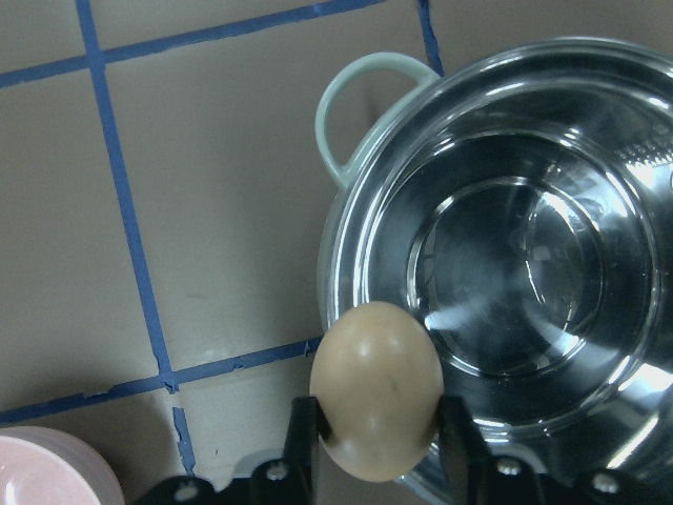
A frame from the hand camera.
In this picture, how far from the camera is the egg (centimeters)? Just the number.
Answer:
14.1
Does the egg fit in 8 cm of space side to side? Return a boolean.
Answer:
true
